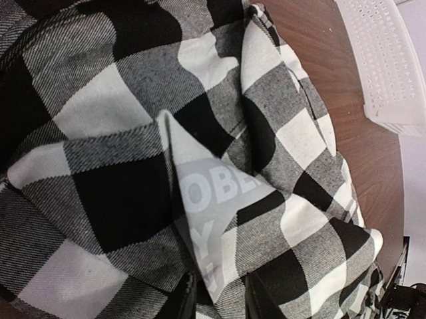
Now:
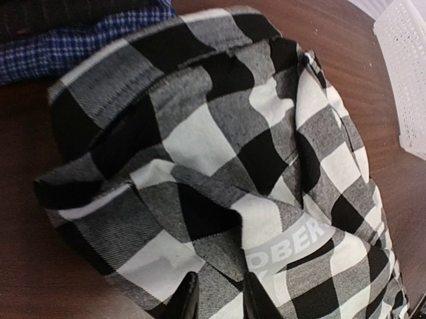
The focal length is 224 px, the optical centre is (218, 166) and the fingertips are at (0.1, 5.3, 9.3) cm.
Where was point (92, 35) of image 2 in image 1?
out of view
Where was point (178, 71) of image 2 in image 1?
[65, 19]
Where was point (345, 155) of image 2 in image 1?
[306, 123]
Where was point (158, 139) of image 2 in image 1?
[46, 116]
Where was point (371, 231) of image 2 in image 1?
[342, 211]
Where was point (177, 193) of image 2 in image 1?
[76, 192]
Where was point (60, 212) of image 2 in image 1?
out of view
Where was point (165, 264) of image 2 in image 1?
[75, 284]
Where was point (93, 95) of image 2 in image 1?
out of view
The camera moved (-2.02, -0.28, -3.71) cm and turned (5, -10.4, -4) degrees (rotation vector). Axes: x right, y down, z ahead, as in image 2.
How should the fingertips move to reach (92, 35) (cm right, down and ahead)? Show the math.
Match in image 1: out of view, so can't triangulate
Depth ≈ 9.8 cm
Right of the camera ≈ -7.2 cm
Down from the camera ≈ -7.4 cm
From the fingertips = (right, down, depth) - fingertips = (-7.2, -7.4, 9.8) - (0.1, 5.3, 9.3) = (-7.3, -12.7, 0.5) cm
Between the fingers? no
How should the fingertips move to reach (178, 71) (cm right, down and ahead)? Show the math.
Match in image 1: (65, 19)
Lens distortion: too large to triangulate
Depth ≈ 10.7 cm
Right of the camera ≈ -2.0 cm
Down from the camera ≈ -4.9 cm
From the fingertips = (right, down, depth) - fingertips = (-2.0, -4.9, 10.7) - (0.1, 5.3, 9.3) = (-2.1, -10.2, 1.4) cm
Between the fingers? no
